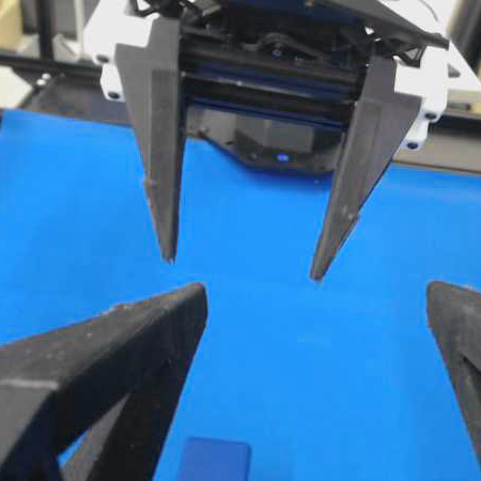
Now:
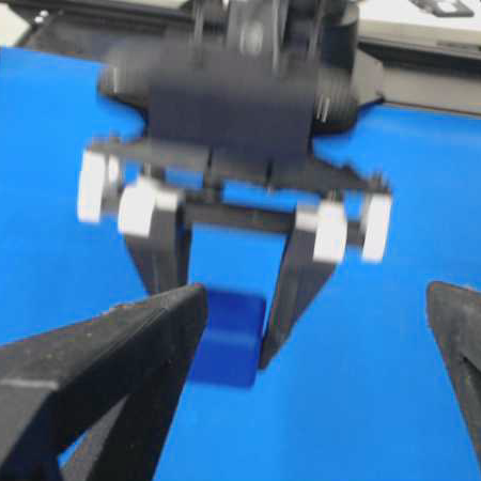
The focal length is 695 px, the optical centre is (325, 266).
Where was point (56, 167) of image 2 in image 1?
[56, 223]
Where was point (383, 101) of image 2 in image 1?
hidden
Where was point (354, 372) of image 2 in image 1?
[347, 422]
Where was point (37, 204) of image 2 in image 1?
[38, 260]
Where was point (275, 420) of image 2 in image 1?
[269, 470]
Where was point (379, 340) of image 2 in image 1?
[372, 390]
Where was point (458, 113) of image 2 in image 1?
[445, 169]
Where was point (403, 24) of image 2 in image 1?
hidden
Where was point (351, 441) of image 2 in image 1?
out of view
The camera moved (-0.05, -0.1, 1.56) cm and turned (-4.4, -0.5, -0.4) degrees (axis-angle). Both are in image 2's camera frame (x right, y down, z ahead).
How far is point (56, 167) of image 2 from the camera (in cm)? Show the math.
In image 1: (56, 223)
Lens distortion: small
Without the rotation = (56, 223) rotated by (4.4, 0.5, 0.4) degrees = (61, 167)
Disparity in x = 61 - 56 = 5 px, too small to triangulate
Depth by eye ≈ 60.0 cm
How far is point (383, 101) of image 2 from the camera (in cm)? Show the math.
In image 1: hidden, so can't triangulate
Depth by eye ≈ 76.5 cm
